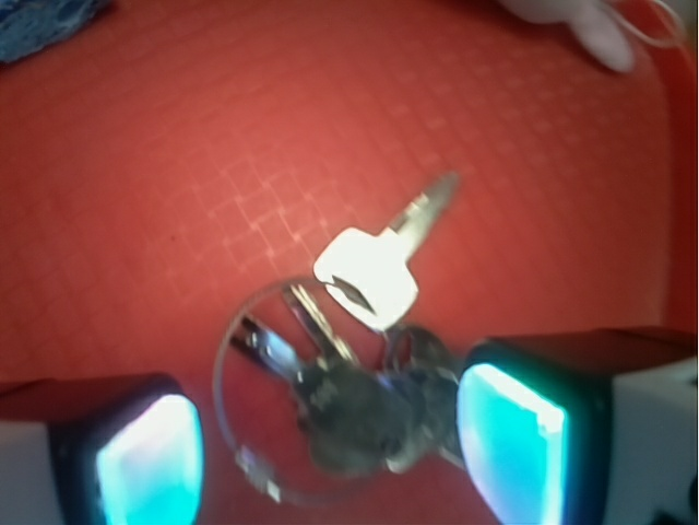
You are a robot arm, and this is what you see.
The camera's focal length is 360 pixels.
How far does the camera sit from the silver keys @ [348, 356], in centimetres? Close to 9 centimetres.
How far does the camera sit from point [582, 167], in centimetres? Close to 11 centimetres.
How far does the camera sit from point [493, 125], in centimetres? Close to 11 centimetres.
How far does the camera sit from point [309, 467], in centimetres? Close to 9 centimetres.
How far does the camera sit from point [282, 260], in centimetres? Close to 10 centimetres.
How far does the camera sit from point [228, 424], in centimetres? Close to 9 centimetres.
